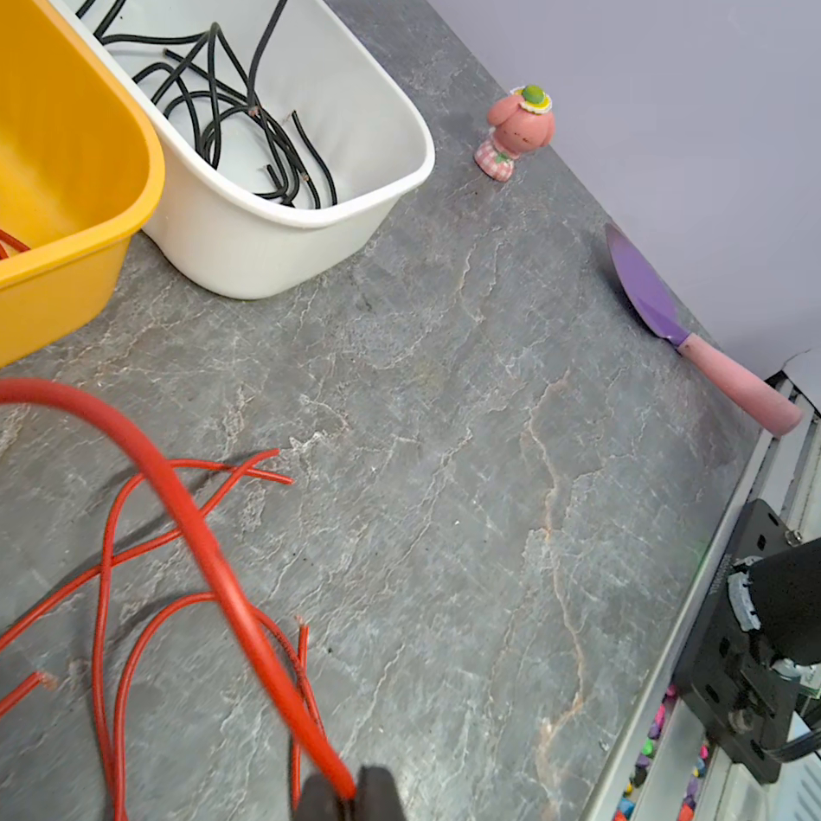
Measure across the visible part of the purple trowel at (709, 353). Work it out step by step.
Actual size ≈ 18.9 cm
Edges: (611, 255), (787, 431)
Apparent size = √((787 − 611)² + (431 − 255)²) = 249 px
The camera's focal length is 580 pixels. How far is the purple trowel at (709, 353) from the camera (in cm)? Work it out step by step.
Distance = focal length × actual size ÷ apparent size = 580 × 18.9 ÷ 249 = 44.0 cm
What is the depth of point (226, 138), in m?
0.338
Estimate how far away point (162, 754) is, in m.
0.192
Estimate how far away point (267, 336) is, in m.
0.292
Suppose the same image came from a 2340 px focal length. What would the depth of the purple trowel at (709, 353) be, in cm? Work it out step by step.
Distance = focal length × actual size ÷ apparent size = 2340 × 18.9 ÷ 249 = 177.6 cm
